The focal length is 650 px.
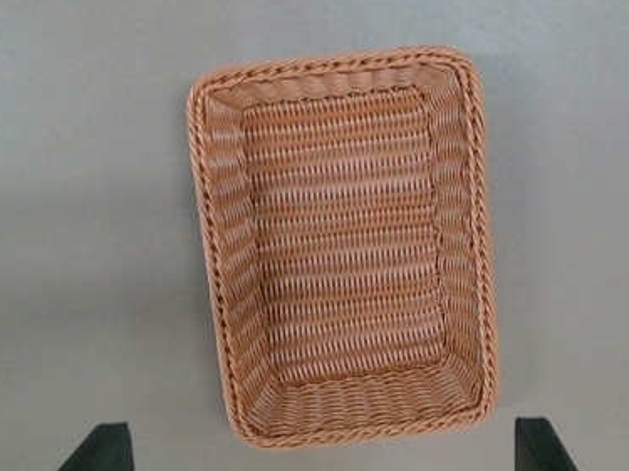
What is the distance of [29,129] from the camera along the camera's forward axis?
0.611 m

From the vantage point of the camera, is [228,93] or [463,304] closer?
[228,93]

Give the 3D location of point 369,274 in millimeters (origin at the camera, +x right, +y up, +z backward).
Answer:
(54, -36, -623)

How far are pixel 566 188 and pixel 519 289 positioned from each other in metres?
0.107

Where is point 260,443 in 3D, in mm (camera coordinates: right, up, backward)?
(-47, -188, -605)

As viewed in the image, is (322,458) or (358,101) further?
(322,458)

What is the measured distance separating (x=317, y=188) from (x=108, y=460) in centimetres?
47.6

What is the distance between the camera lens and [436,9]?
568mm

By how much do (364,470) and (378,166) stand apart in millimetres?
312

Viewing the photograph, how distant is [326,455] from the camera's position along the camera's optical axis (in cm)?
67.1

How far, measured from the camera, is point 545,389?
0.645m

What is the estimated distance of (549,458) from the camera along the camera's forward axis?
0.126 metres

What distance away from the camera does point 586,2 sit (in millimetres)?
560

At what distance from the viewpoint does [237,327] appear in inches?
23.34

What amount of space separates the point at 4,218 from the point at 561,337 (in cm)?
54.7

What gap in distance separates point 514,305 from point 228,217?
0.942ft

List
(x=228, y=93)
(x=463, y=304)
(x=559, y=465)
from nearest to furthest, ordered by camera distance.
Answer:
(x=559, y=465) → (x=228, y=93) → (x=463, y=304)

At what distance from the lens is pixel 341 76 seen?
1.816 ft

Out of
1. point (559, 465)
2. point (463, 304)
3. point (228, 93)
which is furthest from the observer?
point (463, 304)

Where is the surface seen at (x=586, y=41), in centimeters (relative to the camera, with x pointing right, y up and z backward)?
(24.9, 17.9, -56.7)

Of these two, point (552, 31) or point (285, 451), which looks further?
point (285, 451)

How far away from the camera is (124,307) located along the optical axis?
2.114 ft

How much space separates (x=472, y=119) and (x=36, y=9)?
1.304 ft
